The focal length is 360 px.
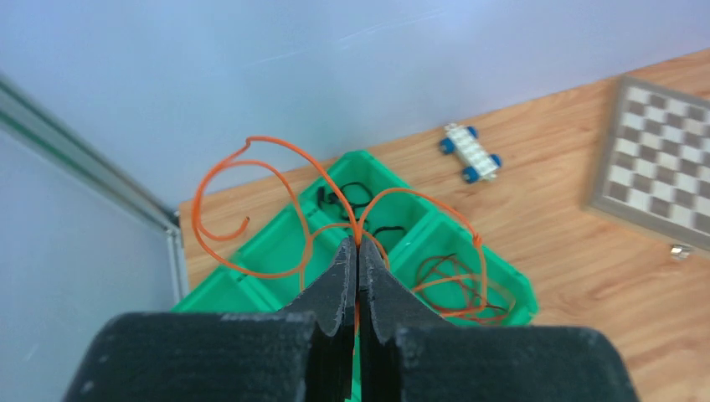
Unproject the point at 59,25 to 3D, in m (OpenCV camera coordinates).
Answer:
(-0.251, -0.149, 0.298)

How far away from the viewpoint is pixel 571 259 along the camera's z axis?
0.538m

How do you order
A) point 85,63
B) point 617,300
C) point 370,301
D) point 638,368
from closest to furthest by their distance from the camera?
point 370,301, point 85,63, point 638,368, point 617,300

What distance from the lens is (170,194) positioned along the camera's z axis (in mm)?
557

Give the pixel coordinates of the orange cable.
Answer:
[289, 147]

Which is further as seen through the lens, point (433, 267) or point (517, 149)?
point (517, 149)

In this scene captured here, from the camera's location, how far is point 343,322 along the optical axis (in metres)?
0.073

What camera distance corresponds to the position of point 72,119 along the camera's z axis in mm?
380

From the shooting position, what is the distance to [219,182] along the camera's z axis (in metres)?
0.572

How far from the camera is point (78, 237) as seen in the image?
390mm

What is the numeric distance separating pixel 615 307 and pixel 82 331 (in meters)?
0.657

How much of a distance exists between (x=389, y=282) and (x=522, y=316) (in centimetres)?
43.7

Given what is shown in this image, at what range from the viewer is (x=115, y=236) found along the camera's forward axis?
457mm

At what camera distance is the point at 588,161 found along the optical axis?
0.605m

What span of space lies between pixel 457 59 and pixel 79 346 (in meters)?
0.549

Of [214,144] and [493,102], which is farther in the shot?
[493,102]

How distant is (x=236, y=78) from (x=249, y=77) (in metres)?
0.015

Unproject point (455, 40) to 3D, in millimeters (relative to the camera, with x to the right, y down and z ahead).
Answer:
(120, -210, 463)
